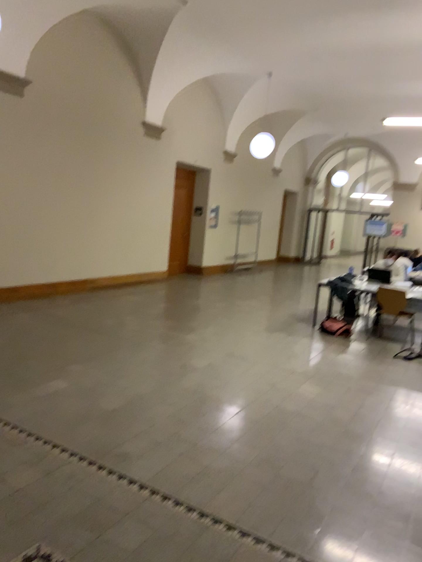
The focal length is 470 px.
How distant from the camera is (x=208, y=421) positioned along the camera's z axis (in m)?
3.52

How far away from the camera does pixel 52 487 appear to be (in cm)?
255

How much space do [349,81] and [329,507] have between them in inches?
141

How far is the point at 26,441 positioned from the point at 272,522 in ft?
5.31

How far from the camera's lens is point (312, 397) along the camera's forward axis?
4.17 metres

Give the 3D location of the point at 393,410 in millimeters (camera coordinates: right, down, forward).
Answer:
(1593, 1181, 4059)

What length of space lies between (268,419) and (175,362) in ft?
4.30

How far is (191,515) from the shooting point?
2.45 m

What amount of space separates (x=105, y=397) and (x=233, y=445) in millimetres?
1147

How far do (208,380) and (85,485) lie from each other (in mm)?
1862

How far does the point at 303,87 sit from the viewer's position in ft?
16.2

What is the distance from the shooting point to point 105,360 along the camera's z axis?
4559 mm

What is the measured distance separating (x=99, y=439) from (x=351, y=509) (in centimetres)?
162

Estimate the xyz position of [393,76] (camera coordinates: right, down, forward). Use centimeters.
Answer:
(152, -164, 387)

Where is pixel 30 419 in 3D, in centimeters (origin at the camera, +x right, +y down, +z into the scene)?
(-126, 102, 329)

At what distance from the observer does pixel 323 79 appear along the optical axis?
445cm

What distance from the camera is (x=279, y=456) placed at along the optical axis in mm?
3121

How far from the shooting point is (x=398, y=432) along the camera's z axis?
3654mm
